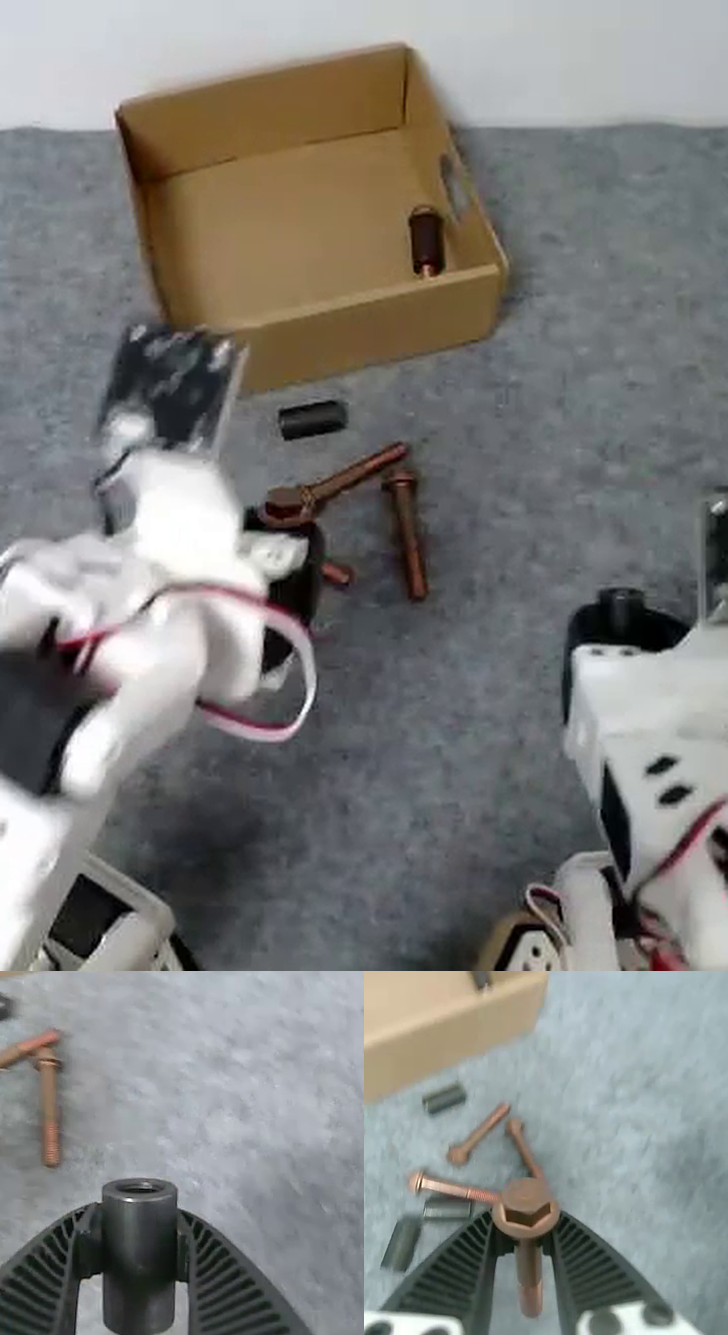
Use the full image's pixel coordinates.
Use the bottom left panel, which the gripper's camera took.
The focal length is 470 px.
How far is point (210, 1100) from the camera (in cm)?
29.8
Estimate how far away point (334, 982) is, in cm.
32.7
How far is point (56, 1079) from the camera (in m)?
0.306
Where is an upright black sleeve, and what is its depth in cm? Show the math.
Pixel: (138, 1283)
Edges: (101, 1257), (177, 1257)
Apparent size = 177 - 101 = 76 px
Physical size ~ 1.9 cm
Depth = focal length * physical size / apparent size = 470 * 1.9 / 76 = 11.8 cm
